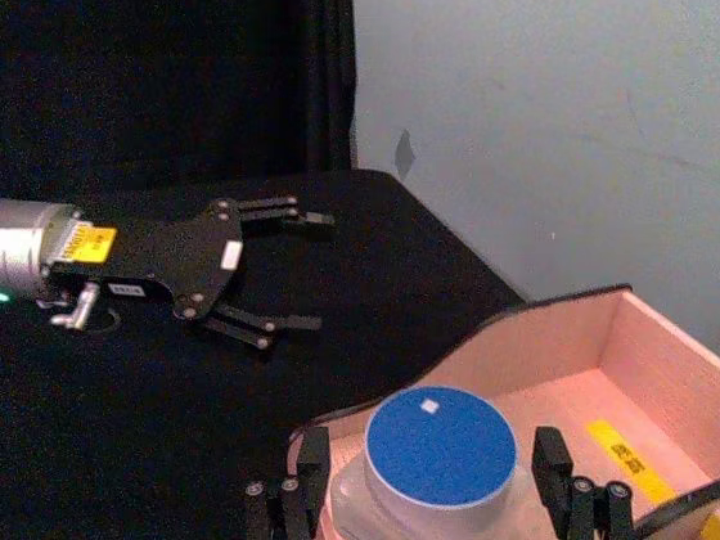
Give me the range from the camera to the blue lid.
14.8 centimetres
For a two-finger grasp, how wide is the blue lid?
4.3 centimetres
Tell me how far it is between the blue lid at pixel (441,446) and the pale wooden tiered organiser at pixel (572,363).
16.2 centimetres
